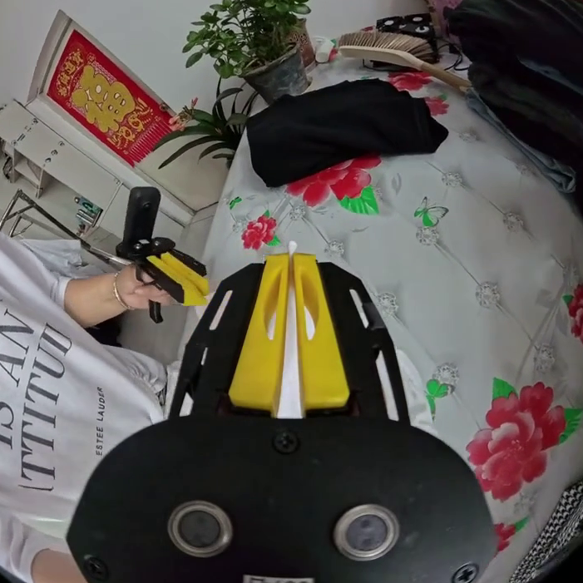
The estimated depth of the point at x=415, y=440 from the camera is 4.8 centimeters.
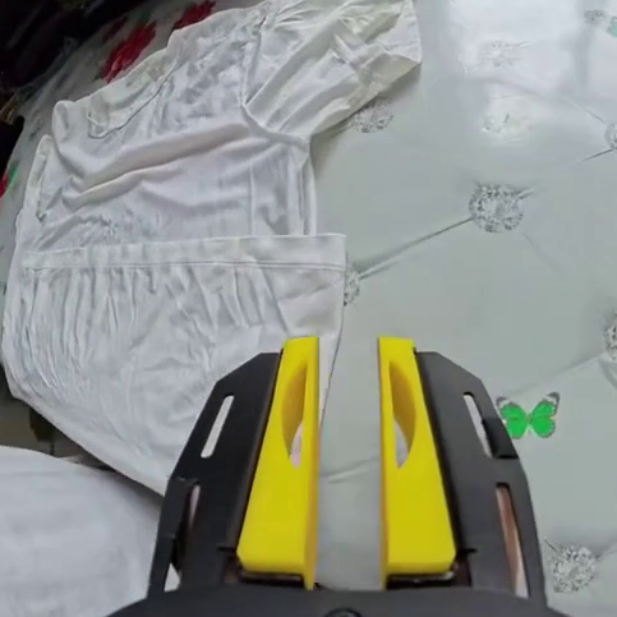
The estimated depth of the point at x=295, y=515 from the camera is 6.3 centimeters.
